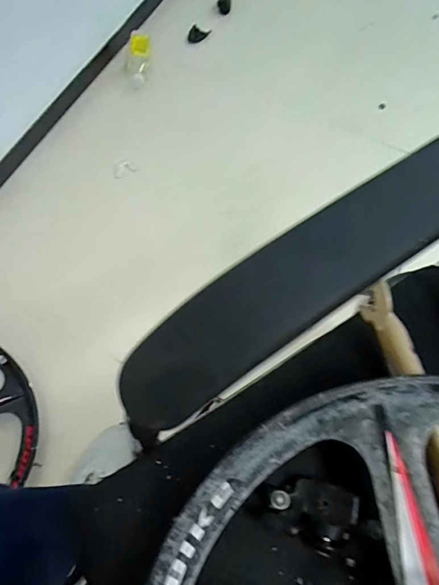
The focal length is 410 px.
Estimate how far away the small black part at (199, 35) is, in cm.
120.5
